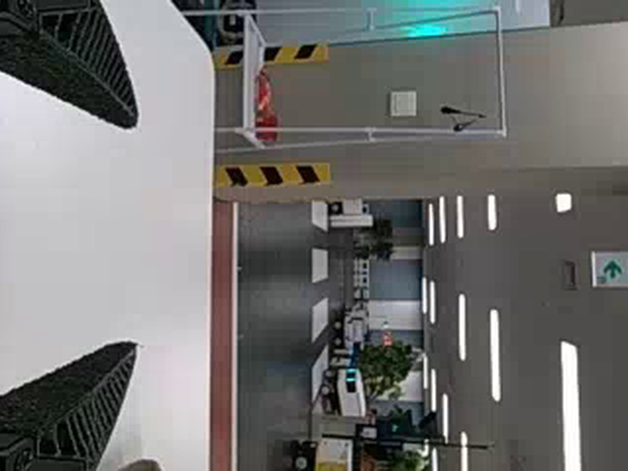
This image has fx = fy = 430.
- Please compare the surface at 318,22 and the surface at 165,91 and say which is nearer to the camera.
- the surface at 165,91
- How far off is the surface at 462,38 from whoever took this picture?
- ~2.07 m
- I'm trying to figure out how much farther back the surface at 609,450 is than the surface at 413,163. Any idea?
- ~1.09 m
- Is it more than 3 m from the camera to the surface at 316,142?
- no
